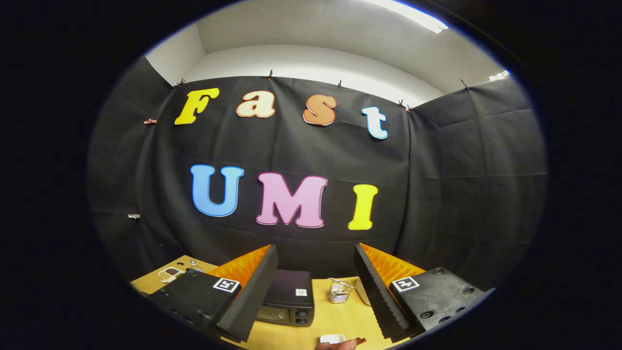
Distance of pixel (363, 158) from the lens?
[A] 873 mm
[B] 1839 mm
A
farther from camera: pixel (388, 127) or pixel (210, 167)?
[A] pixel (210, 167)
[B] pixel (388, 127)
B
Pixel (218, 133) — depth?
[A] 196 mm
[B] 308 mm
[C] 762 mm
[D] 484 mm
C
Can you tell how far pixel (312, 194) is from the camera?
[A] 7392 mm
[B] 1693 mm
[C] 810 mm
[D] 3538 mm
C
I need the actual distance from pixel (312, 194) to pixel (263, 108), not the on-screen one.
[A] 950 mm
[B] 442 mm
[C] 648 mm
C
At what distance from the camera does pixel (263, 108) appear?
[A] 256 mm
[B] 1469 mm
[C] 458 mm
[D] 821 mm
D
